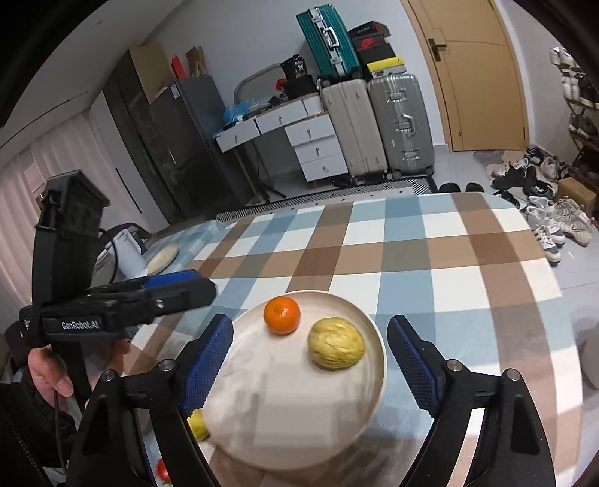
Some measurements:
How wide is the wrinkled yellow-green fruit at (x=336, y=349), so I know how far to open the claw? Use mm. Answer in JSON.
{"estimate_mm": 59}
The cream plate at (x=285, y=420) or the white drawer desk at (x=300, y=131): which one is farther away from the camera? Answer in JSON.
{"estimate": "white drawer desk"}
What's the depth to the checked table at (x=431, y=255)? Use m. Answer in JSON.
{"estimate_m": 0.319}
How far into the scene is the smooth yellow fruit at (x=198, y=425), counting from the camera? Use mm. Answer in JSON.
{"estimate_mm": 190}
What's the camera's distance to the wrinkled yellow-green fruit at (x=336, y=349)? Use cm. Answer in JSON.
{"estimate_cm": 21.5}
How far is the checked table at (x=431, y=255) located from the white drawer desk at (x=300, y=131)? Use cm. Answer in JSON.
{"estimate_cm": 184.5}
